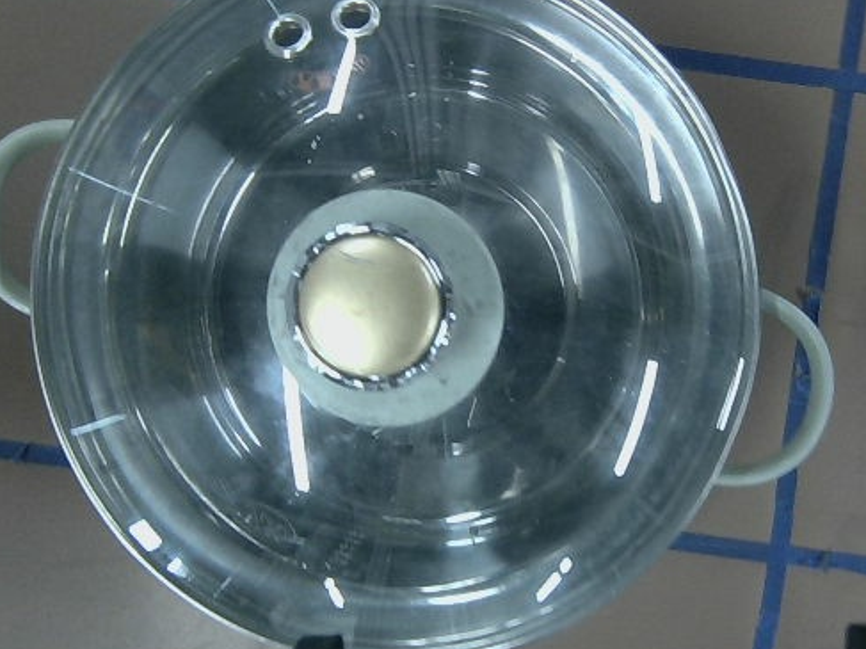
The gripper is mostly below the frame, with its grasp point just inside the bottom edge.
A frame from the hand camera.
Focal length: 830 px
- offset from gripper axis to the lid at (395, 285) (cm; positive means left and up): 4.7, 6.7
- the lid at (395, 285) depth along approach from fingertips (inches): 2.6
